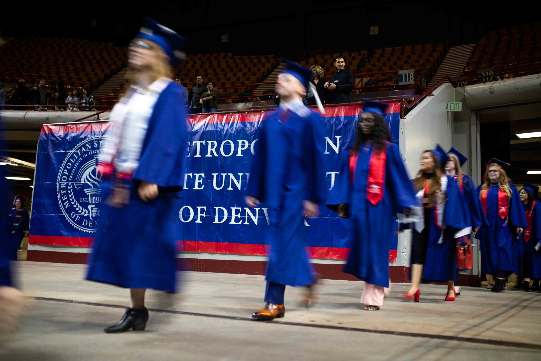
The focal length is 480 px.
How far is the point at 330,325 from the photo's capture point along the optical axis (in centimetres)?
263

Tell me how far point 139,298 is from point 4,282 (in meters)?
1.06

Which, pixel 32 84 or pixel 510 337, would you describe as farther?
pixel 32 84

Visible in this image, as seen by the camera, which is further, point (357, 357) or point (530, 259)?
point (530, 259)

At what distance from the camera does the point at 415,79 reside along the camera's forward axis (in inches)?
418

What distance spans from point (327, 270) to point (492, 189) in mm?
2659

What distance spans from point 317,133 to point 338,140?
13.6 feet

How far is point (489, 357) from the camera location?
1958 millimetres

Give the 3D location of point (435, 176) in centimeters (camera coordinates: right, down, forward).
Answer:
(162, -4, 473)

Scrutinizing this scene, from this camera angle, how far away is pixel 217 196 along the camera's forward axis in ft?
24.7

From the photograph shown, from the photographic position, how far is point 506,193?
679cm

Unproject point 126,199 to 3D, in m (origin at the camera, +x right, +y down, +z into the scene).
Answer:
(-0.65, 0.09, 2.17)

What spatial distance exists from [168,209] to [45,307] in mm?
1341

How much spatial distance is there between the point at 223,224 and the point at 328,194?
1.74 m

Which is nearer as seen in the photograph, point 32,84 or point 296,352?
point 296,352

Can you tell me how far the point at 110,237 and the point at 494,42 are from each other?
1586 cm

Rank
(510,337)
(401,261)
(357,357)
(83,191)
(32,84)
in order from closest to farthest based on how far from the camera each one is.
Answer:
(357,357) → (510,337) → (401,261) → (83,191) → (32,84)

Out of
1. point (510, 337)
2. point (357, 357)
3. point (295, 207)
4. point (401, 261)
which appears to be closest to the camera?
point (357, 357)

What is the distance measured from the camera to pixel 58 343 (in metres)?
1.99

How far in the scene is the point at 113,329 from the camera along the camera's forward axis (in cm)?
224

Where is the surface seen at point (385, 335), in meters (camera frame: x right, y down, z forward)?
(0.57, 0.77, 2.39)

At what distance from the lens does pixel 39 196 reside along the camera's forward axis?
8.80 m

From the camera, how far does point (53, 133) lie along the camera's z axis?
8938mm
